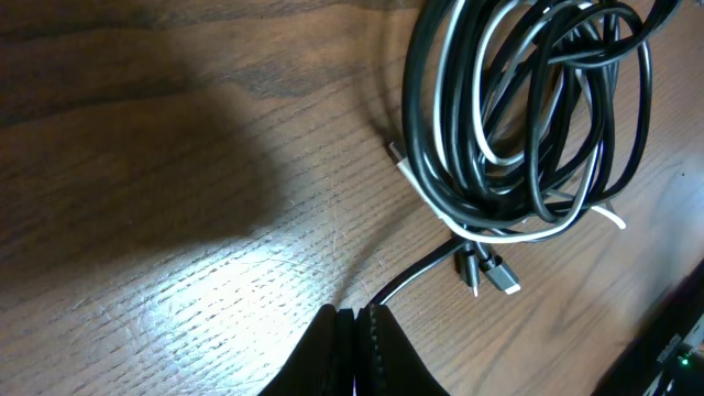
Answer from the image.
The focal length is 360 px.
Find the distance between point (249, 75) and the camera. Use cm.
It's about 9.8 centimetres away.
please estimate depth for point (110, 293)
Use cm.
That's 9.4 centimetres.
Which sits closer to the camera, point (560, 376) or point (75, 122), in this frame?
Closer: point (75, 122)
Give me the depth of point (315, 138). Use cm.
I'd estimate 11.4 centimetres.
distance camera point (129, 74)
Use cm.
Looks like 8.3 centimetres.
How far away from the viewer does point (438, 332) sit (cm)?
Its depth is about 17.9 centimetres.
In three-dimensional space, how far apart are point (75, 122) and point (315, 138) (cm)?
Roughly 6.1 centimetres in a straight line.
